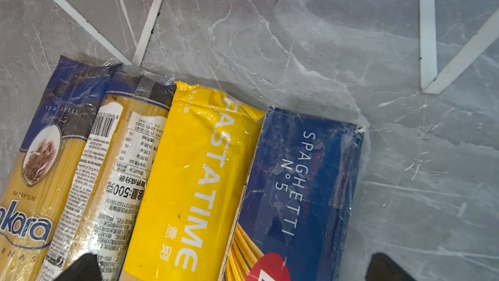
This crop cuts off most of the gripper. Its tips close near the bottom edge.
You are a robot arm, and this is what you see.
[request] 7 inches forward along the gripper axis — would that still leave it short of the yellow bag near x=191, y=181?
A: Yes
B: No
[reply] B
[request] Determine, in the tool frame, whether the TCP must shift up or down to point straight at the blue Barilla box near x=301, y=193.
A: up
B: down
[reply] B
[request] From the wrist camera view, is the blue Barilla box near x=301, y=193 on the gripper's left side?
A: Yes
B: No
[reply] B
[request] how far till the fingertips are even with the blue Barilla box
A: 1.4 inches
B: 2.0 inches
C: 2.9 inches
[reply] C
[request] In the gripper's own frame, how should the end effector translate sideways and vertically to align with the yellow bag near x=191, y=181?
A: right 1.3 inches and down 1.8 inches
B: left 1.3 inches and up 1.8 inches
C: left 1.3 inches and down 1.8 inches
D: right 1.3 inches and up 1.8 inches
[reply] C
